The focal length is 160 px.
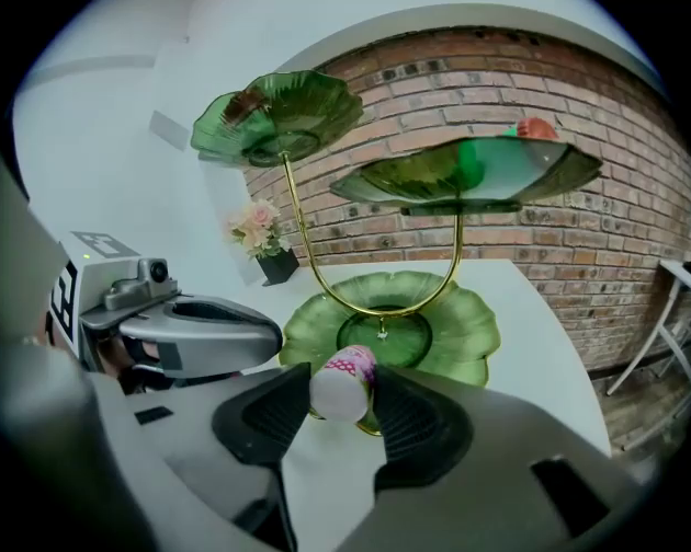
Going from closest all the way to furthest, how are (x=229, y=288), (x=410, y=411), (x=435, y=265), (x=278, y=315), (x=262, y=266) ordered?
(x=410, y=411) → (x=278, y=315) → (x=435, y=265) → (x=262, y=266) → (x=229, y=288)

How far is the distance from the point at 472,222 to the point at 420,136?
0.288 meters

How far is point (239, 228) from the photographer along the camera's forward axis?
0.327m

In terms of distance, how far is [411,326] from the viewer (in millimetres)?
202

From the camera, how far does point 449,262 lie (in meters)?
0.370

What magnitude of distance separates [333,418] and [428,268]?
361 mm

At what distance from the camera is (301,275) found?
1.731ft

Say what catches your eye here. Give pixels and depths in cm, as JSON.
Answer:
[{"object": "bottom dish", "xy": [453, 325], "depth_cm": 17.1}]

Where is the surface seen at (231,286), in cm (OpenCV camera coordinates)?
(-51.8, 4.4, 67.4)

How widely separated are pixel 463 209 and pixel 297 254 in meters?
0.726

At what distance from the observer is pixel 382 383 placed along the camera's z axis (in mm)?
84

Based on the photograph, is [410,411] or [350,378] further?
[350,378]

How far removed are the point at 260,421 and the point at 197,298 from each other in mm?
121

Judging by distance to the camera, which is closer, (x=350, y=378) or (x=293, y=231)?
(x=350, y=378)

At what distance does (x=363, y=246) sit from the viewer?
23.45 inches

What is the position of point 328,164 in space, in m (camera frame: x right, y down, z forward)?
(-0.058, -0.382, 0.512)

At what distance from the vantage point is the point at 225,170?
60.3cm

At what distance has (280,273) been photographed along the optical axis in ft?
1.642
